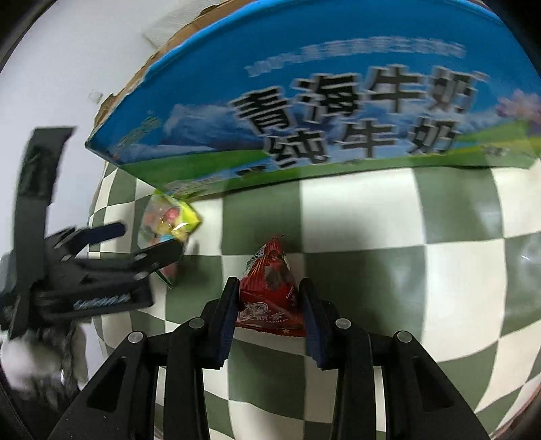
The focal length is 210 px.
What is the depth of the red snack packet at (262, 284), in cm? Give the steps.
Actual size ≈ 3.0 cm
Opposite edges: (240, 282), (297, 288)
Apparent size = √((297 − 240)² + (288 − 282)²) = 57 px
Depth = focal length × actual size ÷ apparent size = 210 × 3.0 ÷ 57 = 11.1 cm
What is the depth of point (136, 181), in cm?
23.1
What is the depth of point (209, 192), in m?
0.17
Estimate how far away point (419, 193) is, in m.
0.11
